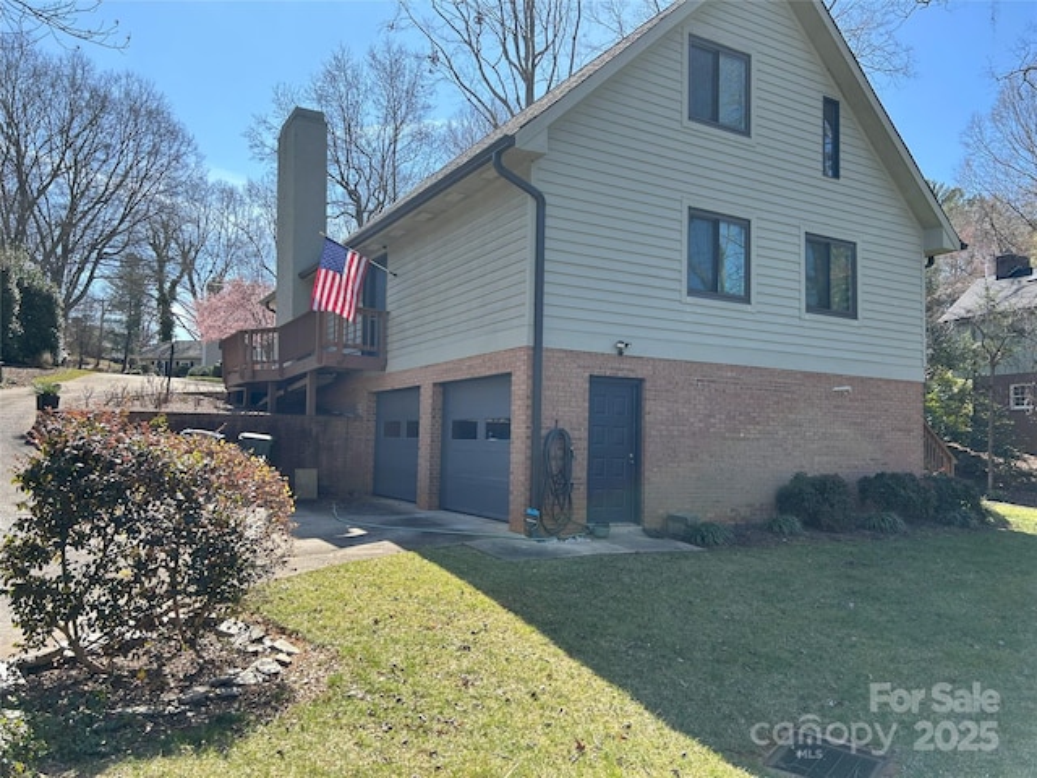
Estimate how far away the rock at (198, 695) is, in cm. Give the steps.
Edge pixels: (180, 697), (211, 692)
Physical span ≈ 18.9 cm
Span in pixels = √((211 - 180)² + (697 - 692)²) = 31 px
Focal length ≈ 710 px
Depth = focal length × physical span / span in pixels = 710 × 18.9 / 31 = 432.9 cm
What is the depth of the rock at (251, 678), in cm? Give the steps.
Edge pixels: (235, 676), (265, 676)
Physical span ≈ 19.0 cm
Span in pixels = 265 - 235 = 30 px
Depth = focal length × physical span / span in pixels = 710 × 19.0 / 30 = 449.7 cm
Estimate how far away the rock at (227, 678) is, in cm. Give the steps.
Edge pixels: (208, 685), (242, 670)
Physical span ≈ 23.4 cm
Span in pixels = √((242 - 208)² + (685 - 670)²) = 37 px
Depth = focal length × physical span / span in pixels = 710 × 23.4 / 37 = 449.0 cm
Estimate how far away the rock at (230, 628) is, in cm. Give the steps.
Edge pixels: (216, 630), (246, 624)
Physical span ≈ 23.2 cm
Span in pixels = √((246 - 216)² + (630 - 624)²) = 31 px
Depth = focal length × physical span / span in pixels = 710 × 23.2 / 31 = 531.4 cm
